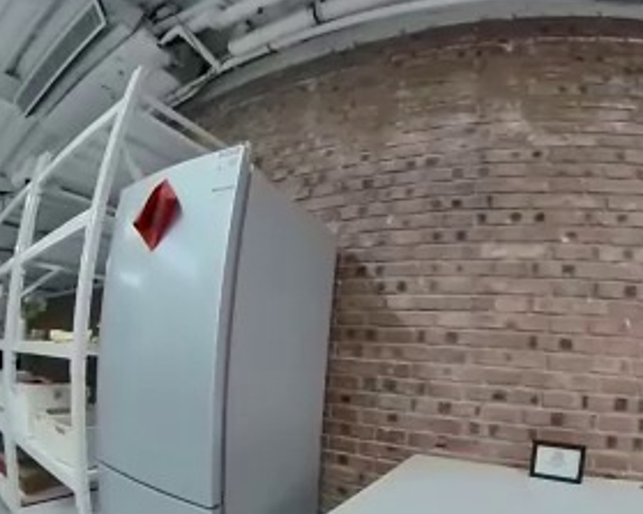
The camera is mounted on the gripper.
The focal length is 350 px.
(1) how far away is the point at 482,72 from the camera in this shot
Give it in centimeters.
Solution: approx. 135.4 cm
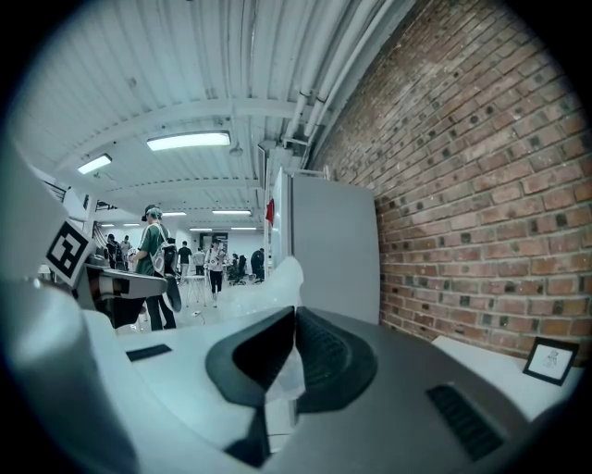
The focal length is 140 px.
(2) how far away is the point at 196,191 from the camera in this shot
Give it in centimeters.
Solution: approx. 319.7 cm
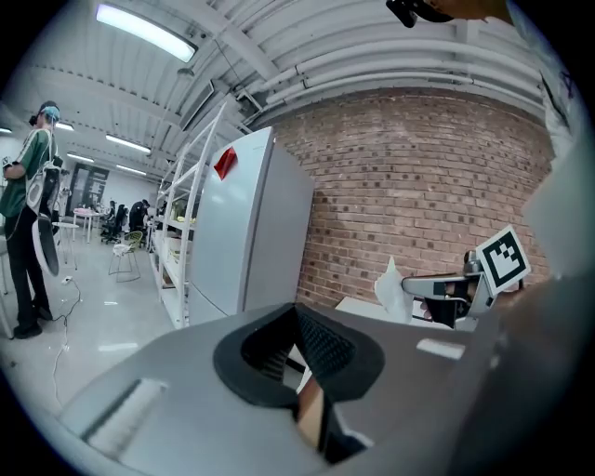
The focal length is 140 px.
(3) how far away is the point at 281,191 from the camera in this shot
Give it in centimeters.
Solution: approx. 66.7 cm
